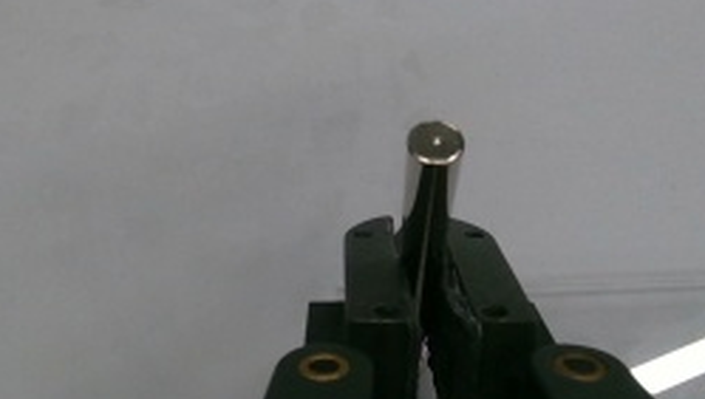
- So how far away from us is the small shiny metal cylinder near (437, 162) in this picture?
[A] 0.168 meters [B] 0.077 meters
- B
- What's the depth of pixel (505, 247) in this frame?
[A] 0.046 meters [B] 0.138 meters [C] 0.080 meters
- B
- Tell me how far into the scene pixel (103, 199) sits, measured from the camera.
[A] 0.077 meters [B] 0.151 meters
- B
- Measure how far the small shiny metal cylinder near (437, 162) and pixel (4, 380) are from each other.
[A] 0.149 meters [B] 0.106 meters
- B
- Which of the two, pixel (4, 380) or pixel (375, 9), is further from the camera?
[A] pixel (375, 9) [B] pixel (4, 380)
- A
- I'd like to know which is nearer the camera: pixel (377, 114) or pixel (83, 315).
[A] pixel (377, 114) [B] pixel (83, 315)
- B
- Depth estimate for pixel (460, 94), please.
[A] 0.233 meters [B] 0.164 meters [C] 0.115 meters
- B
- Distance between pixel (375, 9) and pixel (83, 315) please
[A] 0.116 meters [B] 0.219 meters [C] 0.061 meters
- A
